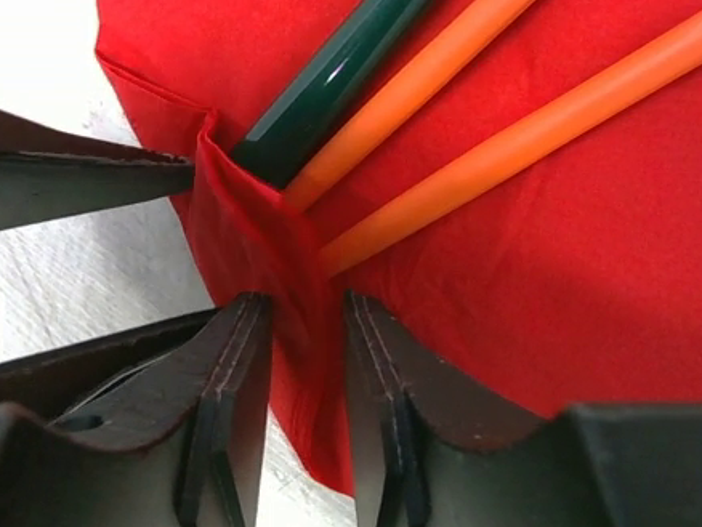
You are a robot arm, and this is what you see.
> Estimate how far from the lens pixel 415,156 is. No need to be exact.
It's roughly 5 inches from the lens.
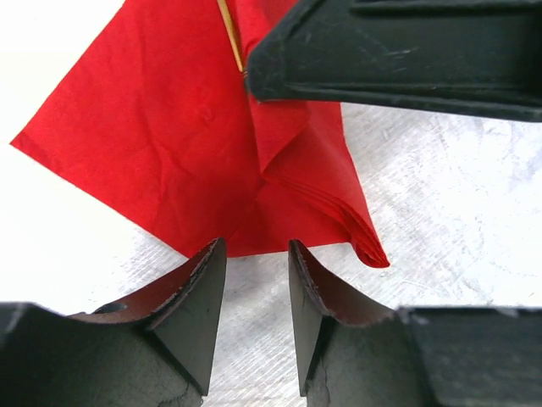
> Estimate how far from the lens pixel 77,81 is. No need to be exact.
It's roughly 6 inches from the lens.
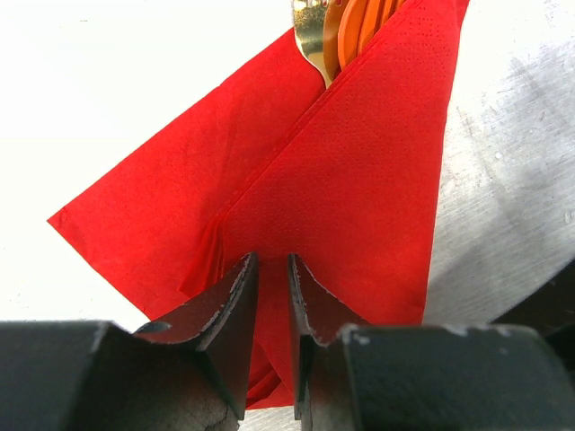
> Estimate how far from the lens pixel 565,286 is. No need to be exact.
It's roughly 4 inches from the lens.
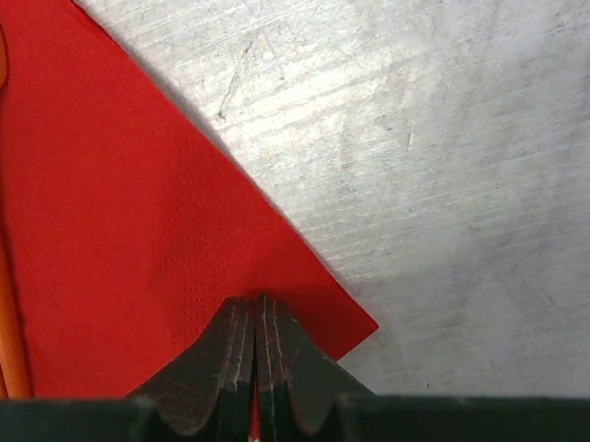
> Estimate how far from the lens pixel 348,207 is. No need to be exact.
It's roughly 5 inches from the lens.
